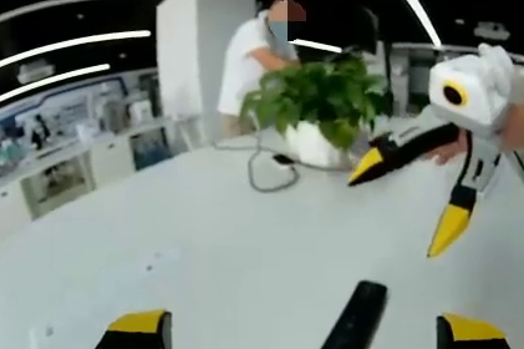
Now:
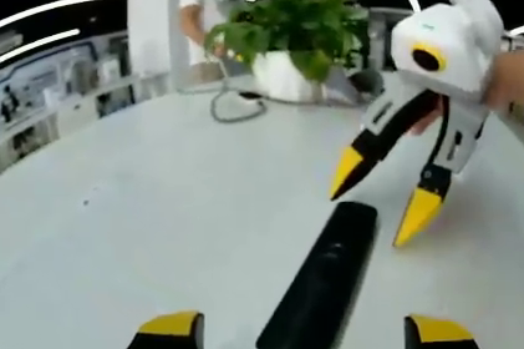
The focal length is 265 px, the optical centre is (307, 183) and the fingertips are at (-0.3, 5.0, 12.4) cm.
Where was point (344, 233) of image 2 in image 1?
[360, 309]
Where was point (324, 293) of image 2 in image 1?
[346, 345]
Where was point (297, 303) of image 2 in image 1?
out of view
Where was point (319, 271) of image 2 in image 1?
[342, 333]
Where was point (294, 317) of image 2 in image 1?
out of view
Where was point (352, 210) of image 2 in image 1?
[367, 289]
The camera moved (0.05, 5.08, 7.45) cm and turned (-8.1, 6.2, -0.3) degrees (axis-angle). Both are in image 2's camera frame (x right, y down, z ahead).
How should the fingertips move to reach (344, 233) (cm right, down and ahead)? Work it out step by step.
Same point in image 1: (360, 309)
Lens distortion: too large to triangulate
Depth by eye ~ 19.9 cm
Right of the camera = (x - centre x) * depth / focal length = (344 - 307) * 19.9 / 265 = 2.8 cm
Down from the camera = (y - centre y) * depth / focal length = (233 - 183) * 19.9 / 265 = 3.8 cm
From the fingertips = (right, down, depth) - fingertips = (2.8, 3.8, 19.9) - (-0.3, 5.0, 12.4) = (3.1, -1.2, 7.5) cm
Between the fingers? no
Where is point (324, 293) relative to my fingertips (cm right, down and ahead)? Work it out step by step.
Same point in image 1: (346, 345)
Lens distortion: too large to triangulate
Depth by eye ~ 15.2 cm
Right of the camera ~ 1.0 cm
Down from the camera ~ 6.7 cm
From the fingertips = (right, down, depth) - fingertips = (1.0, 6.7, 15.2) - (-0.3, 5.0, 12.4) = (1.3, 1.7, 2.8) cm
Between the fingers? no
